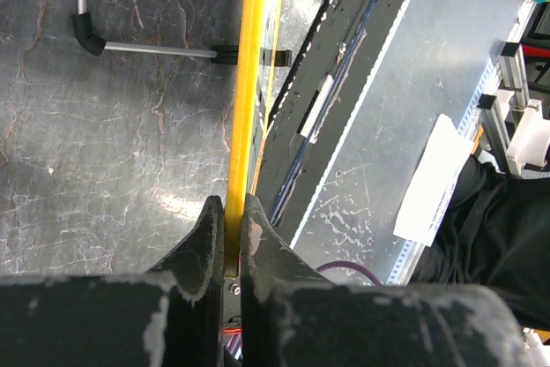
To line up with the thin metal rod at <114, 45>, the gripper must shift left.
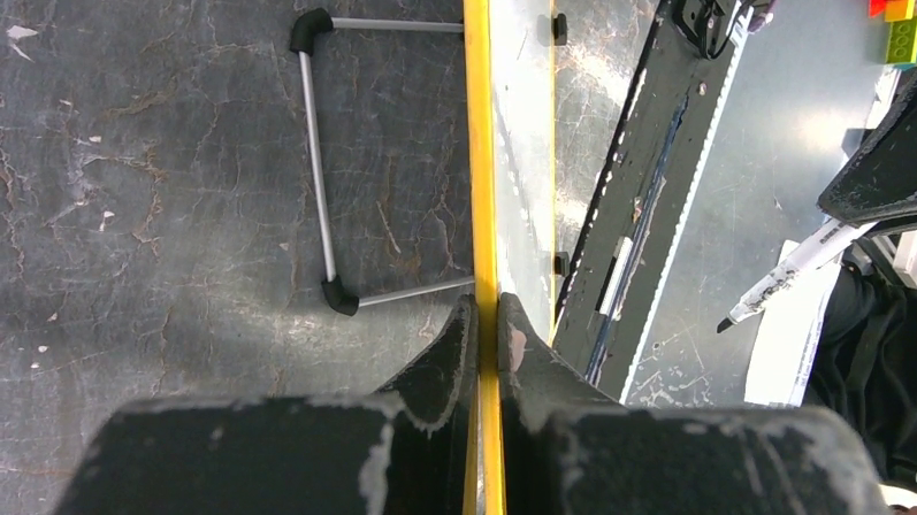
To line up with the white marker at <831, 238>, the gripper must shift right.
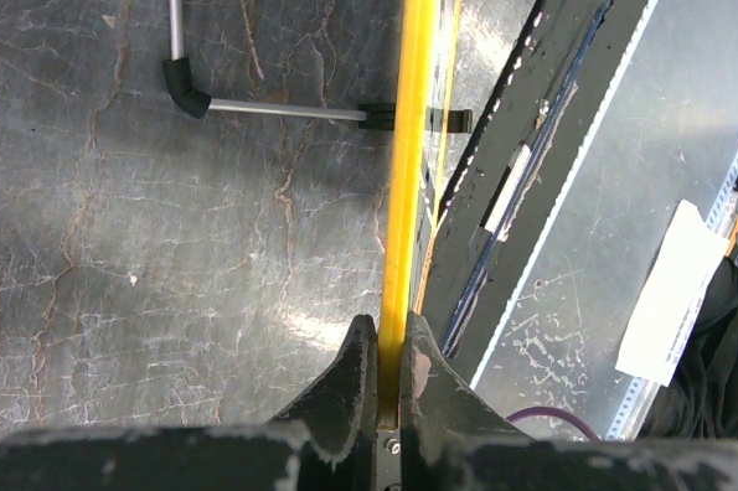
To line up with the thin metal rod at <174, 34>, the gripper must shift left.
